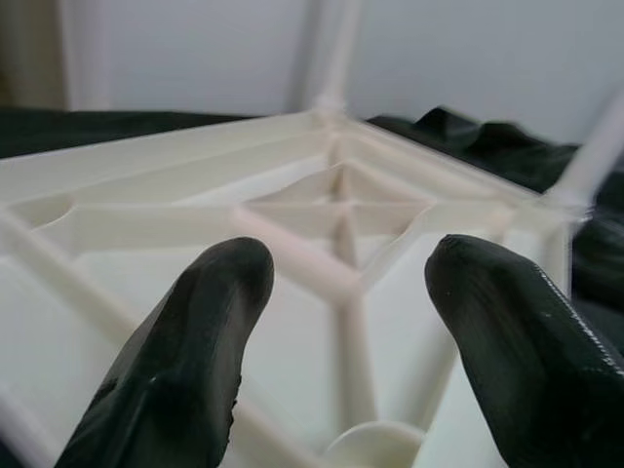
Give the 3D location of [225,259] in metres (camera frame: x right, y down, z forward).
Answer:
(-0.018, 0.005, 0.084)

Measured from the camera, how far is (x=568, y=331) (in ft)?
0.198

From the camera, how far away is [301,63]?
1.891 feet

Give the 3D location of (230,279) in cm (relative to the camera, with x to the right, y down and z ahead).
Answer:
(-1.6, 0.9, 7.7)

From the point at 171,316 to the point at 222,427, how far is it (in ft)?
0.070

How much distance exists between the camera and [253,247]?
0.094 m

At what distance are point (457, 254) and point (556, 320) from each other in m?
0.028

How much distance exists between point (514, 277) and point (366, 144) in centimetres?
41.8

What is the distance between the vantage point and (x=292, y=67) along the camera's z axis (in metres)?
0.585

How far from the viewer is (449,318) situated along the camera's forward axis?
92mm

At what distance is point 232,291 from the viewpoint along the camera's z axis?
75 millimetres

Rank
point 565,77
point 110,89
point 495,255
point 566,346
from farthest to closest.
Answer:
point 565,77 > point 110,89 > point 495,255 > point 566,346

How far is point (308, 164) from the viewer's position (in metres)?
0.436

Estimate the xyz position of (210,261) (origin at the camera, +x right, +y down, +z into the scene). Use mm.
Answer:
(-21, 6, 81)

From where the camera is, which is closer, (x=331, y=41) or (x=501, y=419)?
(x=501, y=419)

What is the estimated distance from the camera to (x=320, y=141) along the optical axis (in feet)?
1.569

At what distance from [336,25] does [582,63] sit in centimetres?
65.4

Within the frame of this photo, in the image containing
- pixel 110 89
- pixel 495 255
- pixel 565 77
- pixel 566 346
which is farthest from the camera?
pixel 565 77

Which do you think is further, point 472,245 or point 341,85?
point 341,85

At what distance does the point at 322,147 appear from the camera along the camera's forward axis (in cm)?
47.7

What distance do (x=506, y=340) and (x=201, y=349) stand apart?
5.1 cm

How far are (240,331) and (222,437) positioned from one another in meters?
0.019
